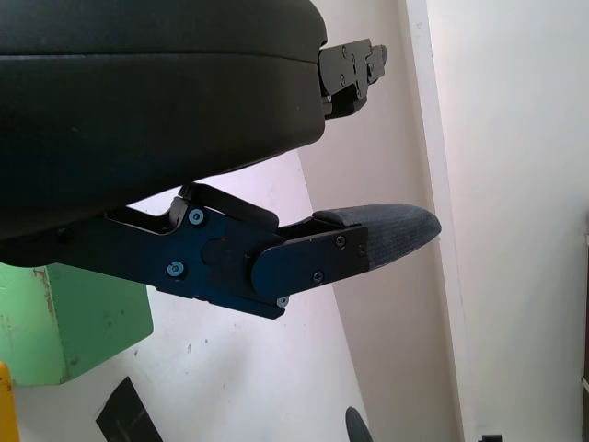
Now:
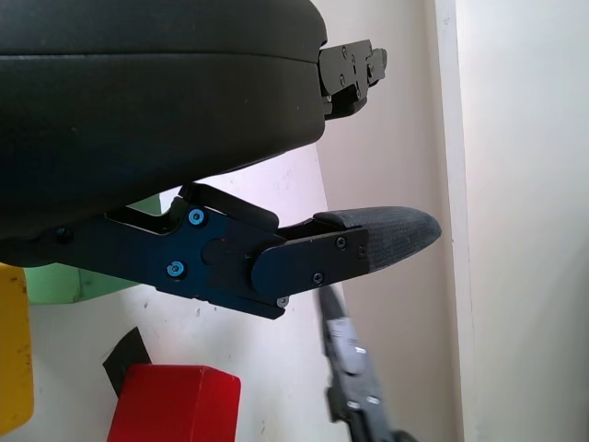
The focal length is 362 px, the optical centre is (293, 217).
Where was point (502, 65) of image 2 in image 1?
[477, 66]
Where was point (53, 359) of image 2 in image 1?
[43, 428]
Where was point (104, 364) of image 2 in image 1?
[97, 420]
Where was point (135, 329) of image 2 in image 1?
[127, 378]
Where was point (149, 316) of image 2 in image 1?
[140, 362]
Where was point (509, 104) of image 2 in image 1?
[487, 103]
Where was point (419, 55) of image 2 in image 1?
[395, 61]
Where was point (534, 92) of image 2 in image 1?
[510, 90]
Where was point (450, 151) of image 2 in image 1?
[431, 155]
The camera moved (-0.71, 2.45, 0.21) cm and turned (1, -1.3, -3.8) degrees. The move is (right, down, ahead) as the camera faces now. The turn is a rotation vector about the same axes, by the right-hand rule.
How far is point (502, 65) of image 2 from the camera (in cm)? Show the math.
Match in image 1: (477, 66)
Lens distortion: small
With the camera's turn undone = (477, 66) rotated by (-1, 1.3, 3.8) degrees = (496, 84)
Disparity in y = 84 − 65 = 19 px
Pixels from centre = 84 − 217 = -133 px
Depth = (focal length × move down − pixels from centre × move ahead) ÷ disparity = (362 × 2.45 − (-133) × 0.21) ÷ 19 = (886.9 − (-27.93)) ÷ 19 = 914.83 ÷ 19 = 48.1 cm
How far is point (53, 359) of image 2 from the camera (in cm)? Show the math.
Match in image 1: (43, 428)
Lens distortion: small
With the camera's turn undone = (43, 428) rotated by (-1, 1.3, 3.8) degrees = (39, 416)
Disparity in y = 416 − 359 = 57 px
Pixels from centre = 416 − 217 = 199 px
Depth = (focal length × move down − pixels from centre × move ahead) ÷ disparity = (362 × 2.45 − 199 × 0.21) ÷ 57 = (886.9 − 41.79) ÷ 57 = 845.11 ÷ 57 = 14.8 cm
